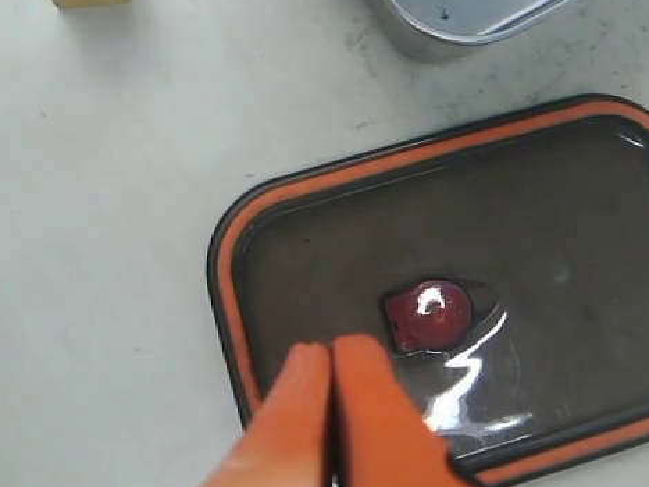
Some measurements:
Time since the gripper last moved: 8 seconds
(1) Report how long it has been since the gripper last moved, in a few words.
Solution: 8 seconds
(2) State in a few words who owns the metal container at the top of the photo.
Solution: Can't tell from the photo.
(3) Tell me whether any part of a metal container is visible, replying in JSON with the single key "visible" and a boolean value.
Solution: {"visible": true}
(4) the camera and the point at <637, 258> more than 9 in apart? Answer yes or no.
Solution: Yes
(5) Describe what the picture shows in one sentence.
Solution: Orange gripper fingers reach over a dark, orange-rimmed tray holding a small shiny red object, on a pale surface with part of a metal container at the top.
